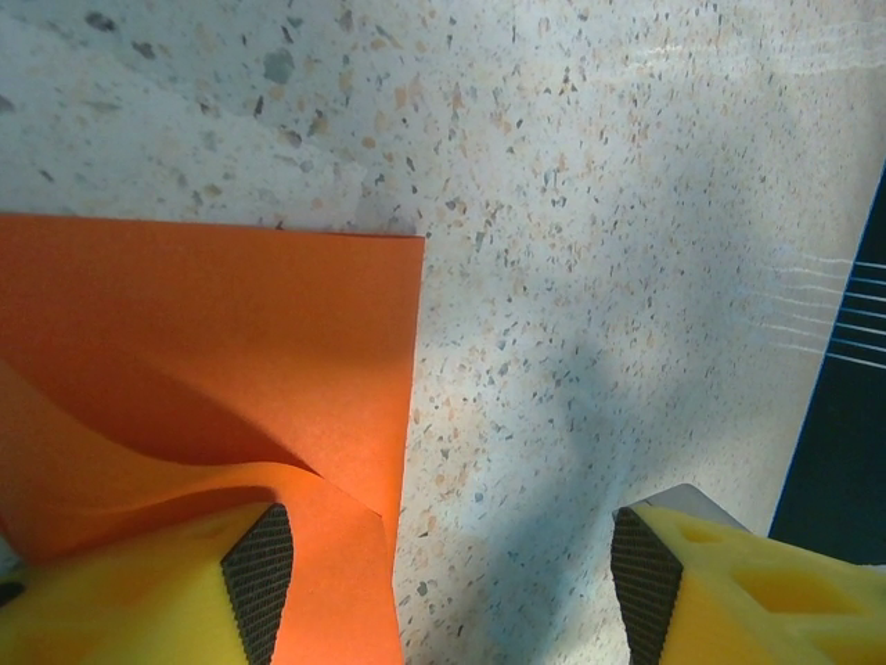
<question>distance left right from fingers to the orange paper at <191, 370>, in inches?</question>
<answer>1.4 inches left</answer>
